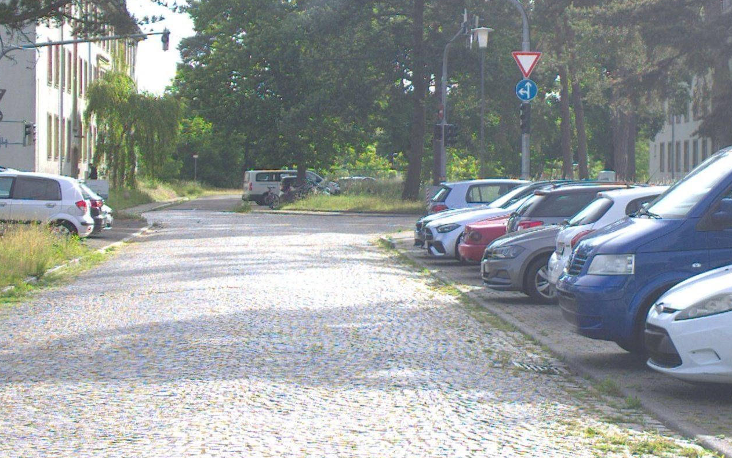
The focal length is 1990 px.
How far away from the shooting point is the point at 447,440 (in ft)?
39.2

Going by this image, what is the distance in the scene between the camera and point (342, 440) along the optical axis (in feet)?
38.0

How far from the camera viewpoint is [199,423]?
12.4 meters

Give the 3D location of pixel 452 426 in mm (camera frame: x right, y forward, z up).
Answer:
(562, 12815, -1264)

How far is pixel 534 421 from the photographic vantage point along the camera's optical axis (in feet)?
42.9

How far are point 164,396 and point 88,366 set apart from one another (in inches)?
101

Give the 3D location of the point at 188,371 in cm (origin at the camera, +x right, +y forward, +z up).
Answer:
(-137, 1536, -110)

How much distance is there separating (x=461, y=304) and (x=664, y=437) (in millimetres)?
12048

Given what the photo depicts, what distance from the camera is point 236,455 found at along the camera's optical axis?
1089 centimetres

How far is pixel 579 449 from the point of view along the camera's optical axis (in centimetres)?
1180

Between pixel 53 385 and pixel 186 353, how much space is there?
2516 millimetres

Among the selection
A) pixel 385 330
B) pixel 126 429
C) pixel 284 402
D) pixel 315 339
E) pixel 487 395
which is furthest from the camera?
pixel 385 330

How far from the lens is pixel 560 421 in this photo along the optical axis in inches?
519

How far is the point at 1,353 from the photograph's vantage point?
17.3 meters

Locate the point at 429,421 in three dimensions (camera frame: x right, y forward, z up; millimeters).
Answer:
(409, 12898, -1239)

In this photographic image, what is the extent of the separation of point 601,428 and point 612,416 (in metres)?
0.85

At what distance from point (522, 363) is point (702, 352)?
3.24 meters

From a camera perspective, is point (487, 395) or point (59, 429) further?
point (487, 395)

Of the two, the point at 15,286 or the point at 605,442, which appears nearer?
the point at 605,442

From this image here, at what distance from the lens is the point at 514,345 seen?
62.6 feet

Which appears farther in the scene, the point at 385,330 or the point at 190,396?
the point at 385,330

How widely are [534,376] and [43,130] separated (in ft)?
210

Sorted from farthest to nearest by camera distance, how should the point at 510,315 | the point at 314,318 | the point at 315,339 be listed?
1. the point at 510,315
2. the point at 314,318
3. the point at 315,339
